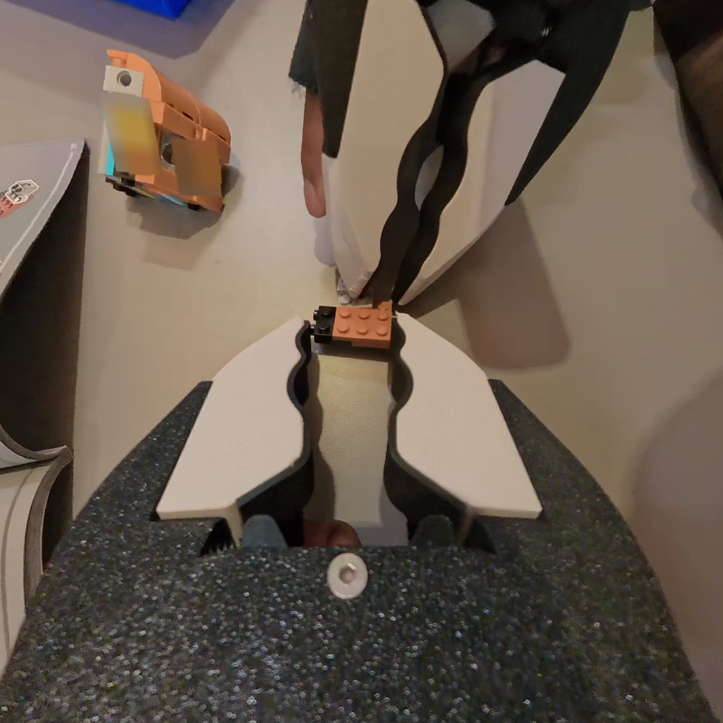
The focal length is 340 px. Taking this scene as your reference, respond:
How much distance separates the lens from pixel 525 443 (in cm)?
7.7

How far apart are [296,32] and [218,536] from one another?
277mm

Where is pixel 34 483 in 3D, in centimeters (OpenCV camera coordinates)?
(-11.6, 4.3, 11.9)

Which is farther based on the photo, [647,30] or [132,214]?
[647,30]

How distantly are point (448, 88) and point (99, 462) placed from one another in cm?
20.0

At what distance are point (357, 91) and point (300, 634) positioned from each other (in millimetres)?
124

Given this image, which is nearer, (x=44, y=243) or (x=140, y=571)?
(x=140, y=571)

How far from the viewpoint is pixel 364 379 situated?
15.3 cm

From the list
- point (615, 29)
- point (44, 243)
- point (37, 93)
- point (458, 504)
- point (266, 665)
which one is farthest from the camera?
point (37, 93)

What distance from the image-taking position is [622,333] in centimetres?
16.7

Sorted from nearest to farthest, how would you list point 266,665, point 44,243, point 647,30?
point 266,665 → point 44,243 → point 647,30

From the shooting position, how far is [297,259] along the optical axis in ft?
0.540

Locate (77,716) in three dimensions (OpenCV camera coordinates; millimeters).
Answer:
(-32, 40, 39)

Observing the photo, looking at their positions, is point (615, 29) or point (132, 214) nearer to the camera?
point (615, 29)

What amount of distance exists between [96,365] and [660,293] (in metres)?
0.271

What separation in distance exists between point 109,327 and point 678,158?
0.318 m

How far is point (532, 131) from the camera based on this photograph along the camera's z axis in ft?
0.369

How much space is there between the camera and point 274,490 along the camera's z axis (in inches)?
2.70

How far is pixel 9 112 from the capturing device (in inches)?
6.78

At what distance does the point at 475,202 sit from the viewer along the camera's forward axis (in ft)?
0.404

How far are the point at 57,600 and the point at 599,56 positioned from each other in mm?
186

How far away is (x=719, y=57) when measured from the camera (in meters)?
0.180

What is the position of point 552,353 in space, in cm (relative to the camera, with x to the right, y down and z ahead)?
(8.9, -0.5, 16.2)
